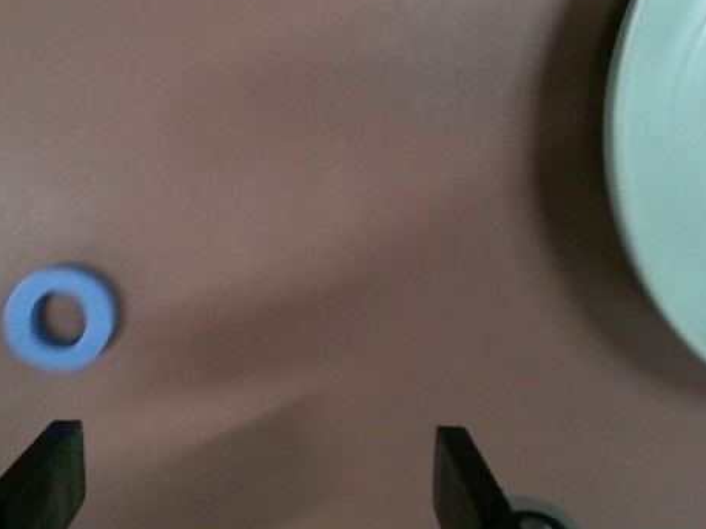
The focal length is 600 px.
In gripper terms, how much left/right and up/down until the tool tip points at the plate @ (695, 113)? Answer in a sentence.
To face the plate head-on, the hand should translate 14.5 cm to the right and 9.8 cm up.
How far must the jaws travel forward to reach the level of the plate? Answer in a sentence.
Moving straight along its axis, the tool tip reaches the level of the plate after 4.5 cm.
